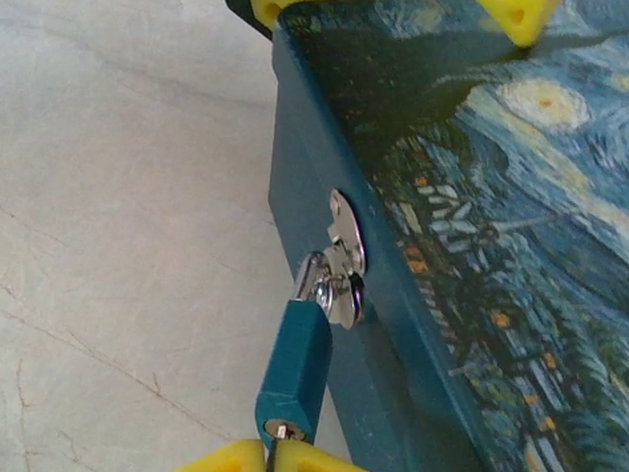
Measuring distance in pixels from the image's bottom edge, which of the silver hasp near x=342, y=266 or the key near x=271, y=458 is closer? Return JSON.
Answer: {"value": "the key"}
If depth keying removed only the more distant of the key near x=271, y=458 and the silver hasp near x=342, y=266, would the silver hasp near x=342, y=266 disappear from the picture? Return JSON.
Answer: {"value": "yes"}
